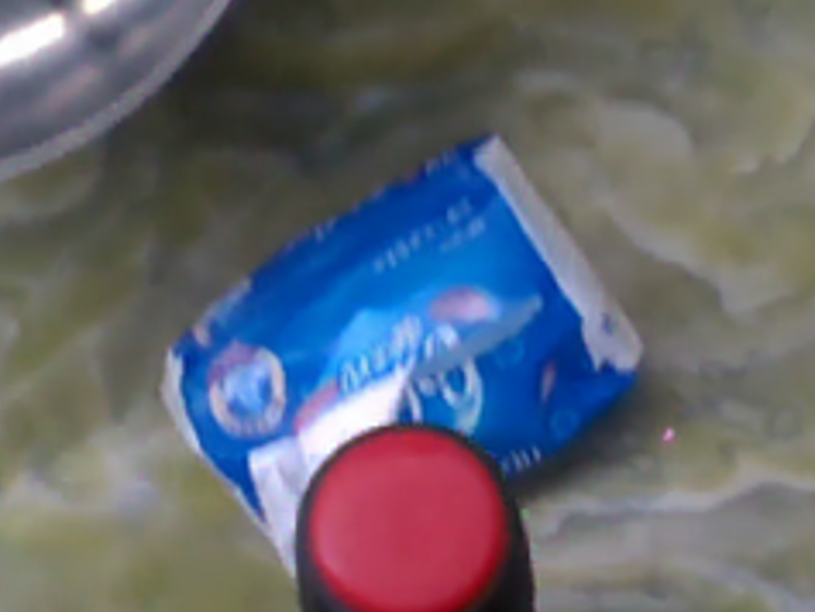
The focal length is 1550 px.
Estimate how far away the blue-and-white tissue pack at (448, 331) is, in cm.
53.5
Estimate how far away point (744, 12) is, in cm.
50.9
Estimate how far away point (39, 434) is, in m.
0.59
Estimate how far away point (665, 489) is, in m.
0.56
